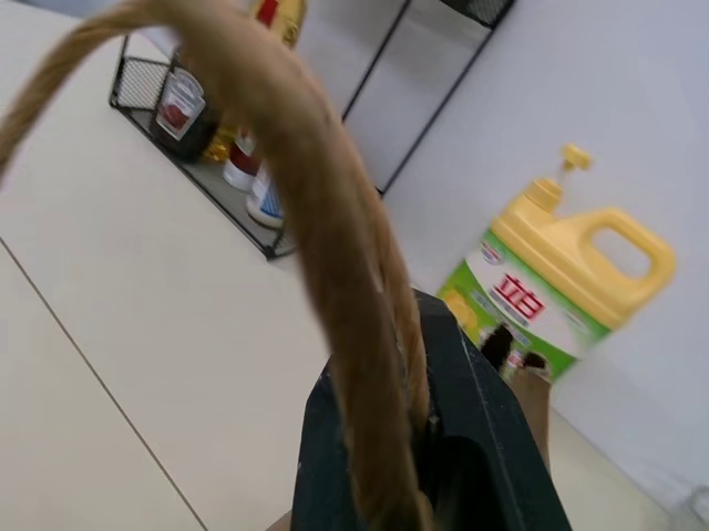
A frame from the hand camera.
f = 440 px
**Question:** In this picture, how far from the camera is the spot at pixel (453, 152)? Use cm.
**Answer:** 55.2 cm

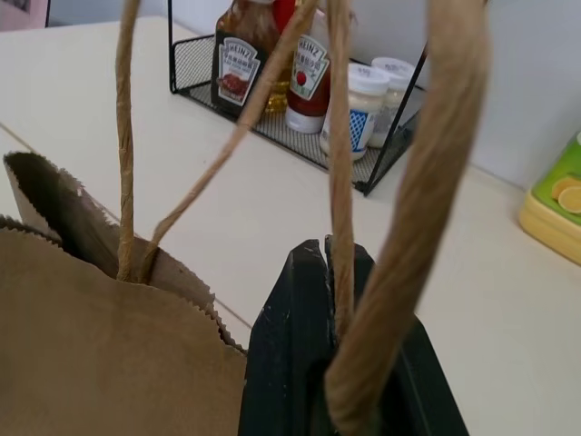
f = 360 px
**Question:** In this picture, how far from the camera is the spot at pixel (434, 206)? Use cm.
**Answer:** 6.6 cm

